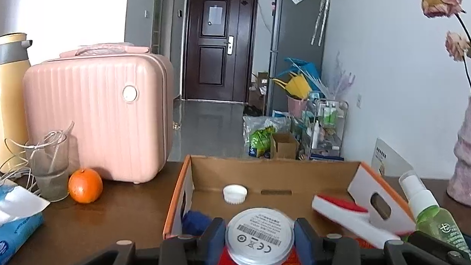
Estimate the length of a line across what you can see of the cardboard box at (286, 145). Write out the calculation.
Actual size ≈ 22.3 cm
Endpoints: (271, 145), (298, 146)
Size in the image = √((298 - 271)² + (146 - 145)²) = 27 px
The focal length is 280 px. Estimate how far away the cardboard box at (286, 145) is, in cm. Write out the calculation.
Distance = focal length · actual size / size in the image = 280 · 22.3 / 27 = 231.3 cm
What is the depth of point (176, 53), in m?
4.068
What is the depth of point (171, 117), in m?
0.551
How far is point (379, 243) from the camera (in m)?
0.261
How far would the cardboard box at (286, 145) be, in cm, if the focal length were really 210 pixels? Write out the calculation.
Distance = focal length · actual size / size in the image = 210 · 22.3 / 27 = 173.4 cm
